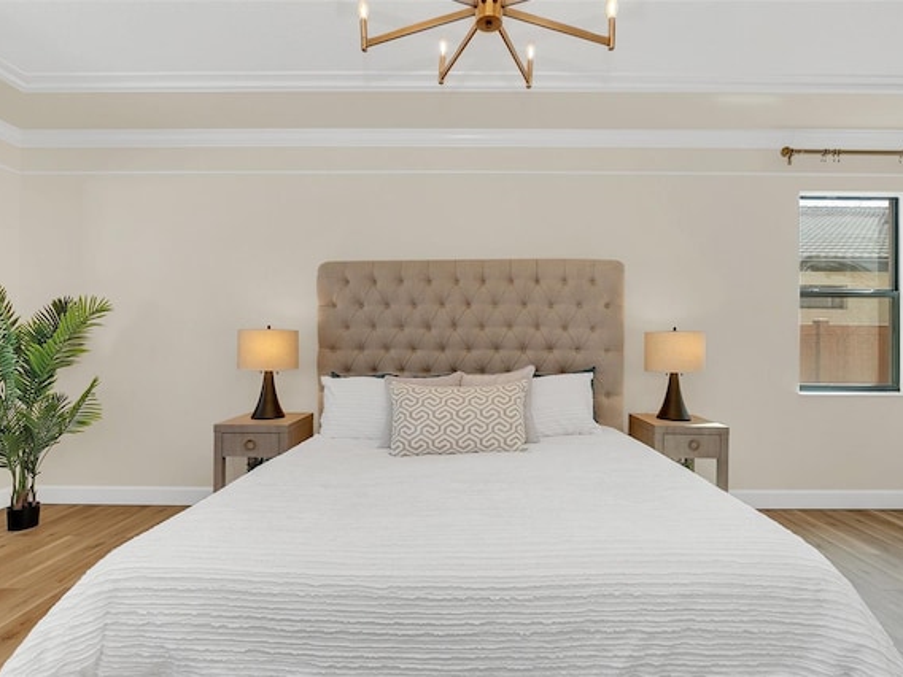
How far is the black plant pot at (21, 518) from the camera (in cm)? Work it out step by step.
Edges: (6, 516), (40, 516)
Physical size ≈ 20.0 cm
Apparent size = 40 - 6 = 34 px
Focal length ≈ 550 px
Depth = focal length * physical size / apparent size = 550 * 20.0 / 34 = 323.5 cm
